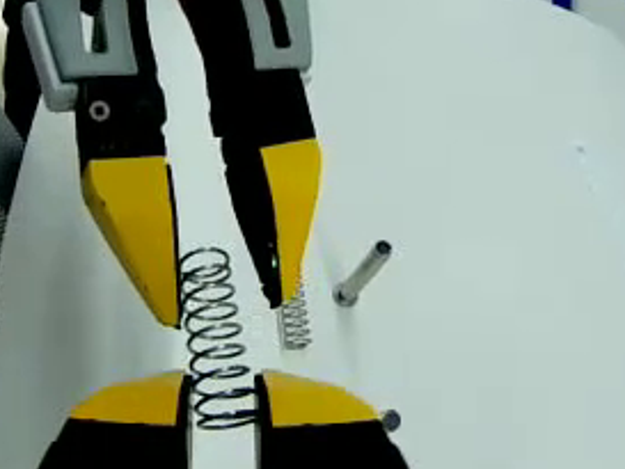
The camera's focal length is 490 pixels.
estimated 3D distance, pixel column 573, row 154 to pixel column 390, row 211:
31.6 centimeters
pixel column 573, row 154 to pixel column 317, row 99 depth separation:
10.5 centimeters
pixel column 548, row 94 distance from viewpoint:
60.5 centimeters
